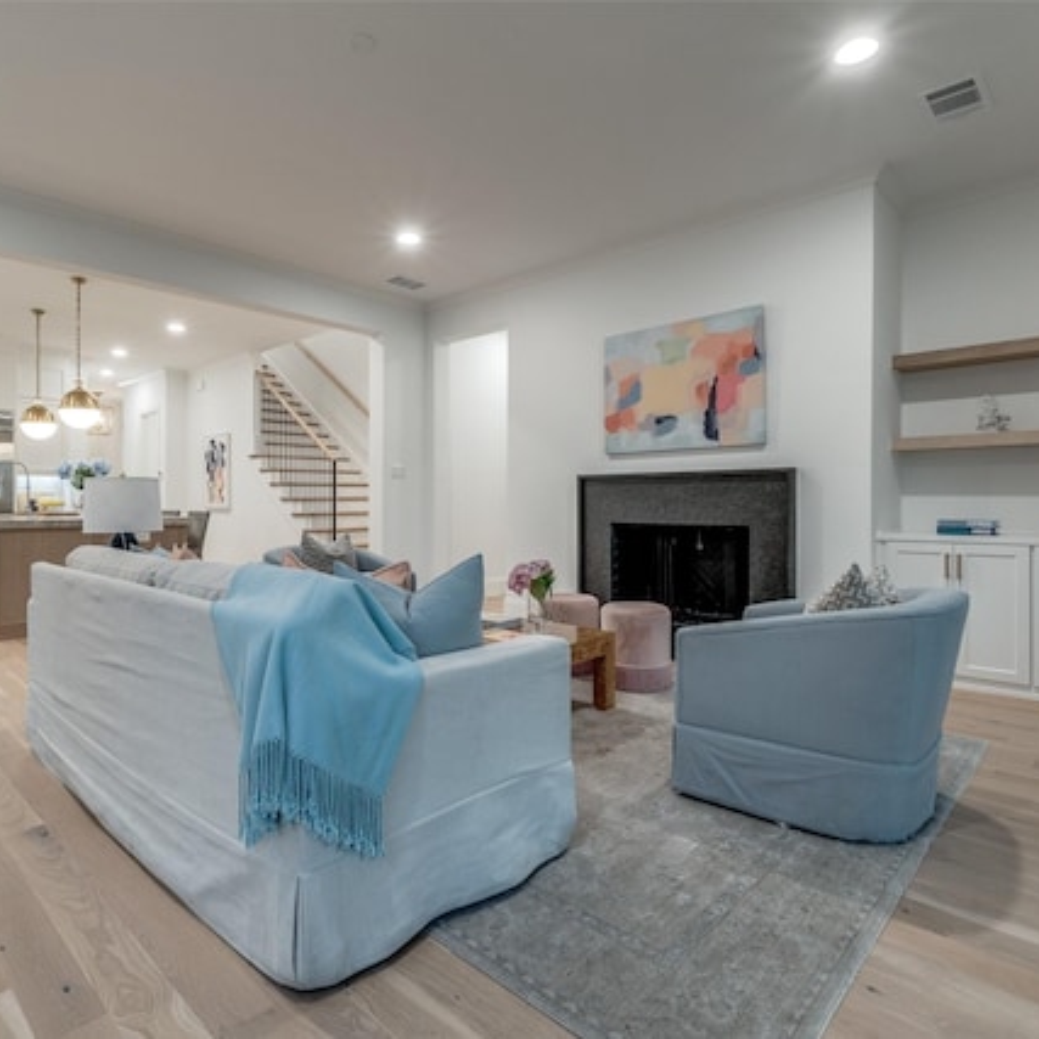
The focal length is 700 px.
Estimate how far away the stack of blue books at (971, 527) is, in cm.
394.5
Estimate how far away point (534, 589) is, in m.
3.524
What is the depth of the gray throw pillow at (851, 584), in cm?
230.3
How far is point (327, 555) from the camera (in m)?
2.607
